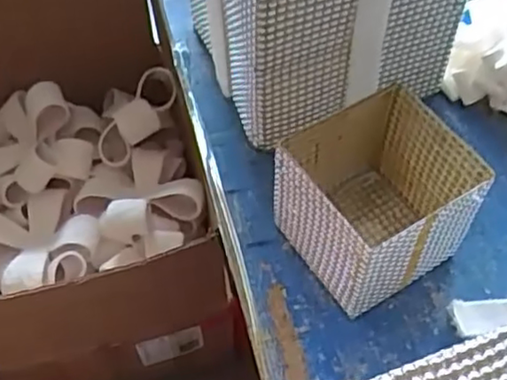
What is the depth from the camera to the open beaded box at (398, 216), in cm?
71.4
